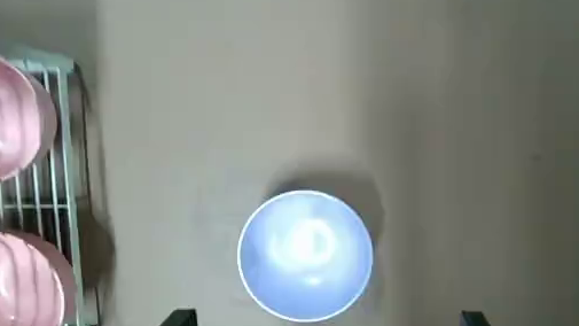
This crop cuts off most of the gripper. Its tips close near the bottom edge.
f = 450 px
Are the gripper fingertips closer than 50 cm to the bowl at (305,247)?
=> Yes
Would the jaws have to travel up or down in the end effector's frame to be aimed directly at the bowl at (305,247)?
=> Down
